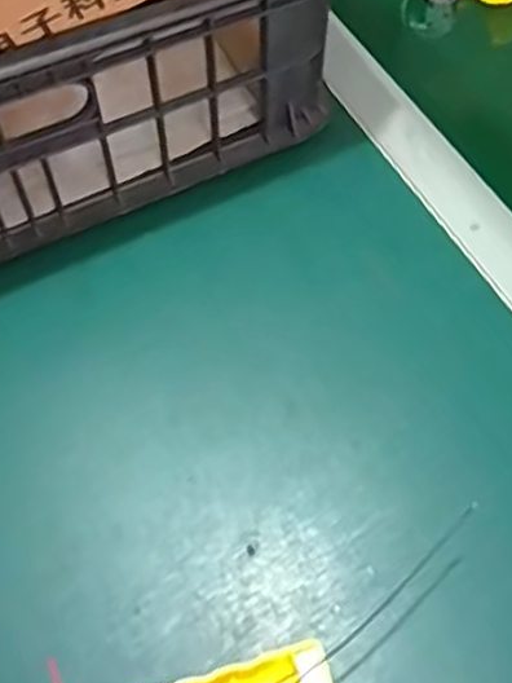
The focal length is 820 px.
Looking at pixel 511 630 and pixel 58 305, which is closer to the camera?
pixel 511 630

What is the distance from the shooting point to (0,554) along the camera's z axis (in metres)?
0.41

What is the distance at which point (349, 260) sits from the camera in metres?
0.47

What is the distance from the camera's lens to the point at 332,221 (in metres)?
0.48

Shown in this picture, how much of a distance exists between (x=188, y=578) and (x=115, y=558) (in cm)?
3.6

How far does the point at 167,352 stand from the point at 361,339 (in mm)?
104

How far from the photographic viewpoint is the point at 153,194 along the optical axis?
1.560ft

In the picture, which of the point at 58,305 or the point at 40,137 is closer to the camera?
the point at 40,137

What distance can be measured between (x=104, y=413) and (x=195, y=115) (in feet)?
0.61

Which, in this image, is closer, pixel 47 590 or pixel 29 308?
pixel 47 590

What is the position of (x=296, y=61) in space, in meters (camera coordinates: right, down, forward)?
(0.022, -0.157, 0.440)

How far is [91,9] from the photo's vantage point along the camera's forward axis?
0.36 metres

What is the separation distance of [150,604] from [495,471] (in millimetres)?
168

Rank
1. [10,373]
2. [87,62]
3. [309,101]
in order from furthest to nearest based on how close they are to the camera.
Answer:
[309,101] → [10,373] → [87,62]

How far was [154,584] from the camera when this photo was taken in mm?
396

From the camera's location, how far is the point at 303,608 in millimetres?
384

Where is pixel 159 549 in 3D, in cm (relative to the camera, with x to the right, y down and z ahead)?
(-4.3, 9.1, 40.4)

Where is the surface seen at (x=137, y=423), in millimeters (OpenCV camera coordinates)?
(-59, 38, 437)

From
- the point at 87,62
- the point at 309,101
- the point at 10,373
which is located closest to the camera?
the point at 87,62

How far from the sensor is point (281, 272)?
1.537 feet

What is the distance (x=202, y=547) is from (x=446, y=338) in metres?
0.16

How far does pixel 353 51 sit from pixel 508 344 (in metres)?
0.23

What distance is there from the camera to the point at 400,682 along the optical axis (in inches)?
14.64
